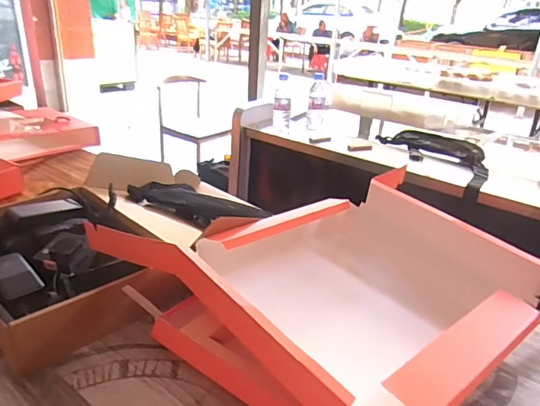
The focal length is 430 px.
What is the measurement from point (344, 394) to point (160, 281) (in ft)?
1.141

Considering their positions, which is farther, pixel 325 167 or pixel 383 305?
pixel 325 167

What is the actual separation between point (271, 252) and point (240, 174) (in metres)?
0.771

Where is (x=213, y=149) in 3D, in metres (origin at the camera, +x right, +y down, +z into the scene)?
(-0.384, -0.363, 2.948)

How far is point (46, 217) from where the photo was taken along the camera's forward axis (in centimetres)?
78.2

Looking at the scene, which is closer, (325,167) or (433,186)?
(433,186)

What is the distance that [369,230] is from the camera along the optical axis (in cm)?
84.2

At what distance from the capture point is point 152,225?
0.825m

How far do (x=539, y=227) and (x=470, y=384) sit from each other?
680mm

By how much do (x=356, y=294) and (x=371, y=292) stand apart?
27 mm

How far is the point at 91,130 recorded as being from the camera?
146.4 cm

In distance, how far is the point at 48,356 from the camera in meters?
0.573

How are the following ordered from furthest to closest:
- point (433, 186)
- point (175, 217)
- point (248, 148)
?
point (248, 148) → point (433, 186) → point (175, 217)

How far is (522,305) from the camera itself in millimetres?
602

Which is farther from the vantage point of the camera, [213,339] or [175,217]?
[175,217]

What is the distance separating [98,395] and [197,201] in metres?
0.478

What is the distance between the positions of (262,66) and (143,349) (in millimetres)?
2238

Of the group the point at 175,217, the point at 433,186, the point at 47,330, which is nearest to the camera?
the point at 47,330

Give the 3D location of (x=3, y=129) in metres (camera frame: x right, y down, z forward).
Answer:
(-0.781, -0.216, 1.259)

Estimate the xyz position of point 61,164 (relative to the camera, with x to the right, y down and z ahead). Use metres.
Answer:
(-0.624, -0.115, 1.286)

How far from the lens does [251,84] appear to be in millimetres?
2714

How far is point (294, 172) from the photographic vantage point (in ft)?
7.675

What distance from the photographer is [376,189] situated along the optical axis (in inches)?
33.48
